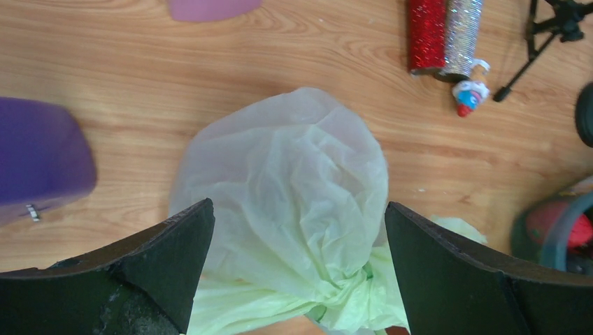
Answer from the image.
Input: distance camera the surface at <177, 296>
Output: roughly 10.5 cm
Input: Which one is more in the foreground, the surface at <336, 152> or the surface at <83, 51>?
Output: the surface at <336, 152>
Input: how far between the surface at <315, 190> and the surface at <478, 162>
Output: roughly 33.8 cm
